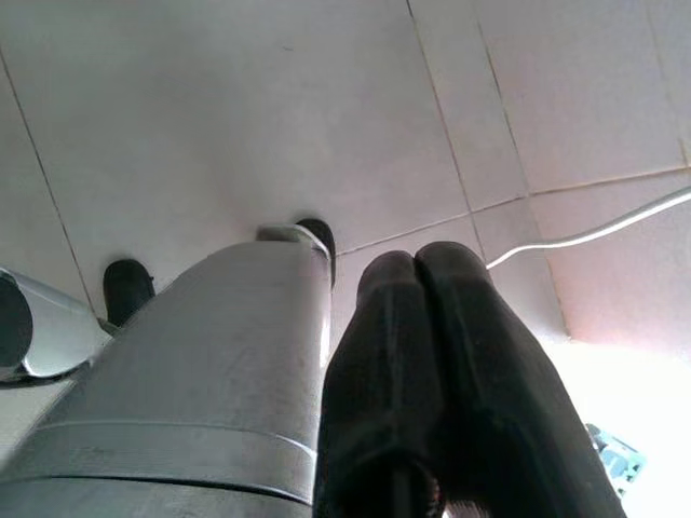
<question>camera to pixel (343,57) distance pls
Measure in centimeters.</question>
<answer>Approximately 60.7 cm.</answer>
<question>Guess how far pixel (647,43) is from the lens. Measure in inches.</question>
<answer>Pixel (647,43) sits about 12.9 in away.</answer>
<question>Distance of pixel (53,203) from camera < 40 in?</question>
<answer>yes</answer>
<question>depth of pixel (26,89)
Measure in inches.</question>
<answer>Somewhere near 23.3 in.</answer>
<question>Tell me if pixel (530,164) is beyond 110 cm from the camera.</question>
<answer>no</answer>
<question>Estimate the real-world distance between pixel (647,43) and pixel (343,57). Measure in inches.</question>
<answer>15.0 in</answer>
